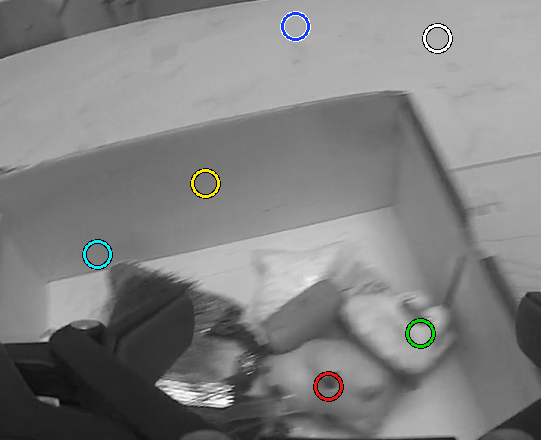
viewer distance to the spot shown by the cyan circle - 345 millimeters.
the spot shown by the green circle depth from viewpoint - 243 millimeters.
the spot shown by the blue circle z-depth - 520 millimeters.
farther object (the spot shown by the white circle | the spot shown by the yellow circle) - The spot shown by the white circle.
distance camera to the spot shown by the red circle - 246 millimeters.
